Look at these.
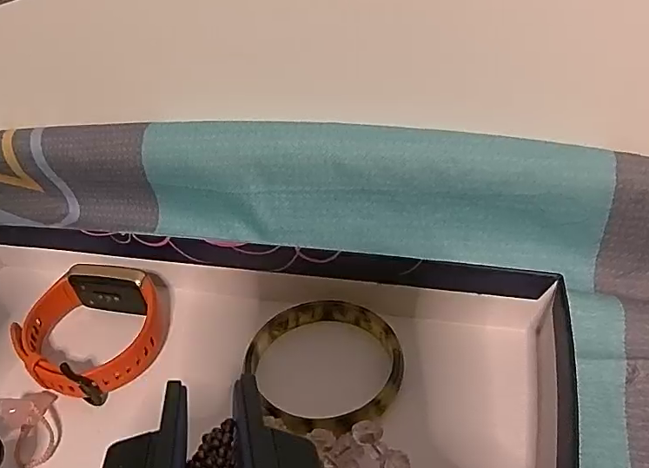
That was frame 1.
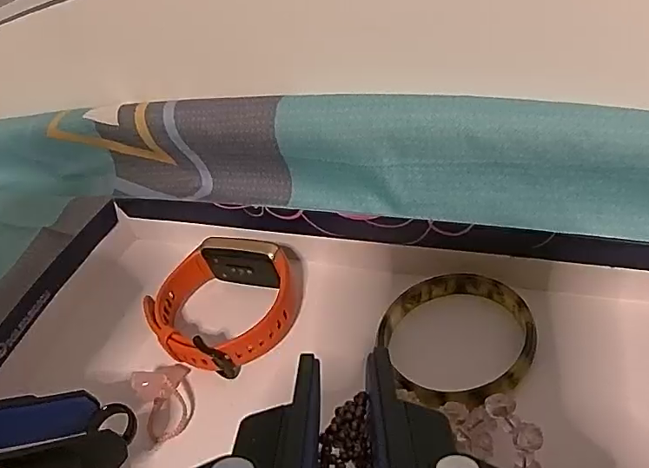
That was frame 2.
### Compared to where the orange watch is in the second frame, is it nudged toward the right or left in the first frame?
left

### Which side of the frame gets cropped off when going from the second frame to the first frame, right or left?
left

